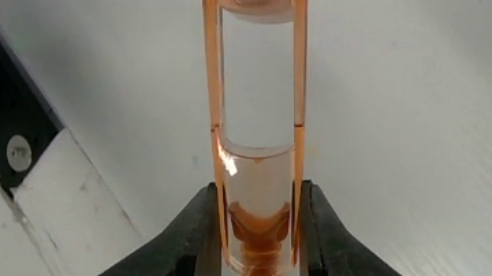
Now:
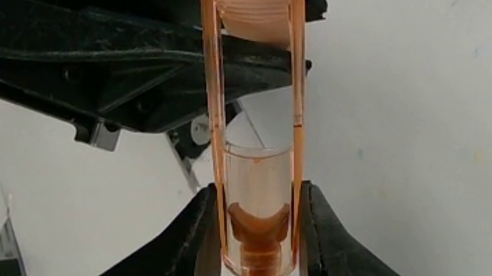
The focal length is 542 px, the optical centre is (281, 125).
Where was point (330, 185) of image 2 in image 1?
[169, 196]
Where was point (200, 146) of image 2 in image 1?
[19, 173]
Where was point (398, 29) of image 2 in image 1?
hidden
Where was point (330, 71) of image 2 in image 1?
[155, 74]
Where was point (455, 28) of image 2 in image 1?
hidden
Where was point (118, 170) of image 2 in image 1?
out of view
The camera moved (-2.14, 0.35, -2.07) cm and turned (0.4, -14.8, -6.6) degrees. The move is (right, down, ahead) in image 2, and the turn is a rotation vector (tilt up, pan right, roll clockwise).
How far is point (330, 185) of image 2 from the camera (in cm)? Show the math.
Same point in image 1: (169, 196)
Lens distortion: small
With the camera's turn undone = (169, 196) rotated by (-0.4, 14.8, 6.6) degrees = (303, 193)
Disparity in x = 303 - 330 = -27 px
Pixels from centre = 303 - 281 = 22 px
Depth = (focal length * move right - pixels from centre * move ahead) / disparity = (542 * (-2.14) - 22 * (-2.07)) / (-27) = (-1159.88 - (-45.54)) / (-27) = -1114.34 / (-27) = 41.3 cm
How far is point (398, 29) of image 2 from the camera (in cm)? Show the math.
Same point in image 1: hidden, so can't triangulate
Depth by eye ≈ 37.4 cm
